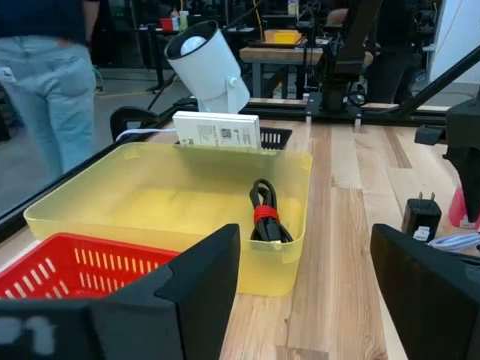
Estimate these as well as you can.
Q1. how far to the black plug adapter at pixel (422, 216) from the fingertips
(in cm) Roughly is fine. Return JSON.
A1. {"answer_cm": 28}

